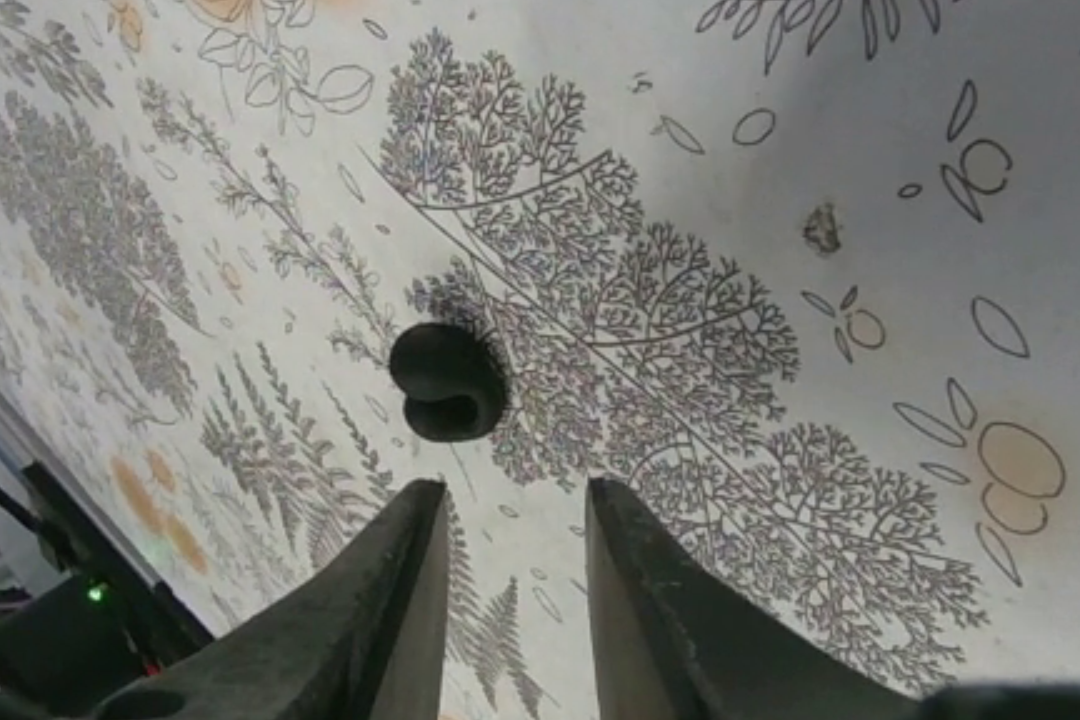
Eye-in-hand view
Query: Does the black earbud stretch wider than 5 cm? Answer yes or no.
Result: no
